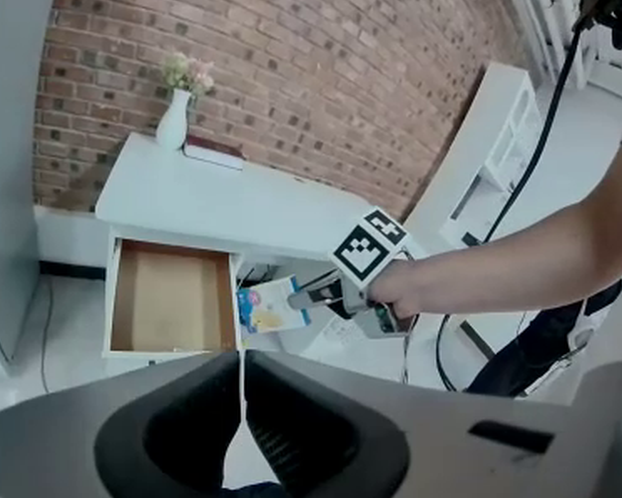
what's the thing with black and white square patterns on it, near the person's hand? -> It's a fiducial marker mounted on a hand-held gripper.
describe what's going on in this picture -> A person's arm works a hand-held gripper at a colorful printed item beside a white desk with an open drawer, against a brick wall, with another gripper's dark jaws in the foreground.
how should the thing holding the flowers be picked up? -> Gently around the body, kept upright
Between the spot at pixel [378, 101] and the box at [273, 303], which is further from where the shot was taken? -> spot at pixel [378, 101]
does the drawer at [168, 299] sit further than 0.3 meters away from the lens -> Yes
